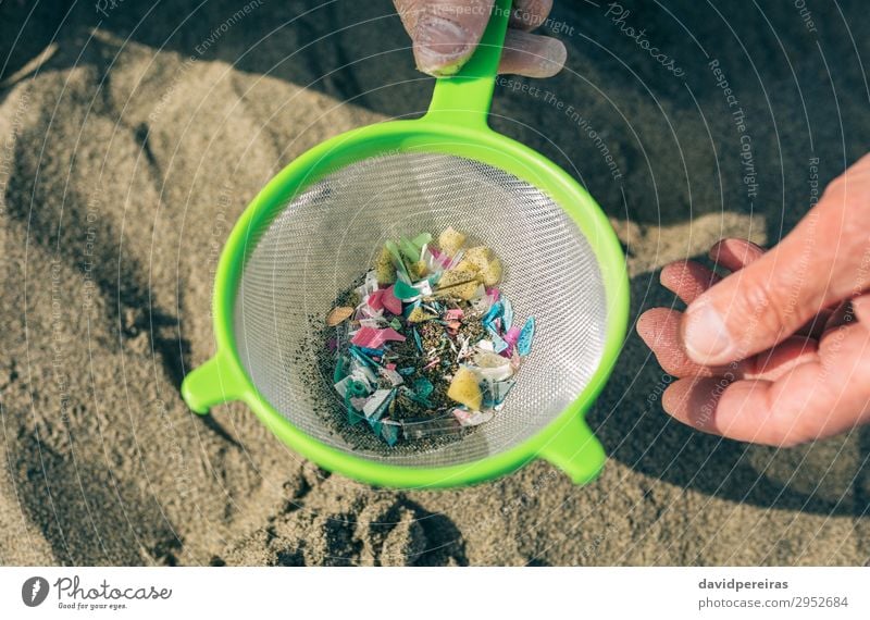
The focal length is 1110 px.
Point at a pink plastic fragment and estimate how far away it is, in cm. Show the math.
Position in the image: (375, 337)
Opposite edges: (350, 339), (404, 336)
Apparent size = sqrt((404 - 350)^2 + (339 - 336)^2) = 54 px
Actual size: about 1.7 cm
Distance = focal length * actual size / apparent size = 1110 * 1.7 / 54 = 34.9 cm
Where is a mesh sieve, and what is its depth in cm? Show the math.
Position in the image: (397, 211)
Opposite edges: (240, 283), (603, 293)
Apparent size = sqrt((603 - 240)^2 + (293 - 283)^2) = 363 px
Actual size: about 11.6 cm
Distance = focal length * actual size / apparent size = 1110 * 11.6 / 363 = 35.5 cm
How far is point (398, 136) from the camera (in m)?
0.339
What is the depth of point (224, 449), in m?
0.379
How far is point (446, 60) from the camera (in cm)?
32.8
